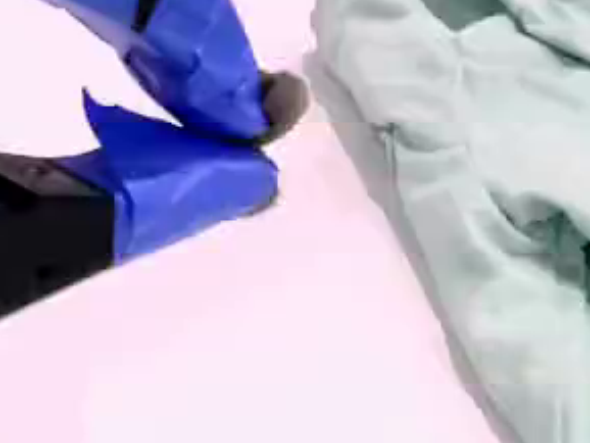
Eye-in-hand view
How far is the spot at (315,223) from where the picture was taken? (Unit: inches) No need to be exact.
9 in
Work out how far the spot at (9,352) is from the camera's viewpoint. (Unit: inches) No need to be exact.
8 in
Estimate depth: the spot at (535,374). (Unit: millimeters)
163 mm
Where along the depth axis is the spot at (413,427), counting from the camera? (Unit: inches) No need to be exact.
6 in
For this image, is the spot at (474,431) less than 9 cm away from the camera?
No
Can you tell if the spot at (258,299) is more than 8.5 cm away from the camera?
Yes
